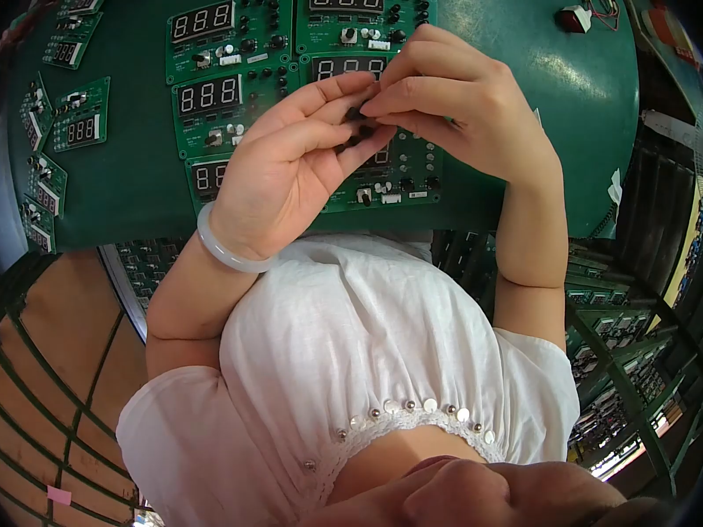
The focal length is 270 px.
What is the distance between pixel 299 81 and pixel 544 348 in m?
0.33

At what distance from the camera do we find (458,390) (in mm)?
186

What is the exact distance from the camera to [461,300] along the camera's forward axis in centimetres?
22.9

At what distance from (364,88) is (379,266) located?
14.5cm

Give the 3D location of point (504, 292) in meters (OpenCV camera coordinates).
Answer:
(0.197, 0.036, 0.308)

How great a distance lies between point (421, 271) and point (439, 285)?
2.1 centimetres

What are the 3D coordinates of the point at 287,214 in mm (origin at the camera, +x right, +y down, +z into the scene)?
(-41, -32, 169)

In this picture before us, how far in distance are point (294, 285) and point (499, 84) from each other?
7.69 inches

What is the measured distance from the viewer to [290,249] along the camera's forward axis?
0.998 feet

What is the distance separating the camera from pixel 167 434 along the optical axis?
114 millimetres

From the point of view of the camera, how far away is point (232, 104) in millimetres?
183

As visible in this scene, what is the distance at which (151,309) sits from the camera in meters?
0.23

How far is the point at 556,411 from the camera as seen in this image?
16.3cm

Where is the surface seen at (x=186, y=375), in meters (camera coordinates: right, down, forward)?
(-0.124, 0.085, 0.164)

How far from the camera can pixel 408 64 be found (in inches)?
4.66

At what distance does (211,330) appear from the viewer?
9.12 inches

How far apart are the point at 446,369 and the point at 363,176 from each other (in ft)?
0.59
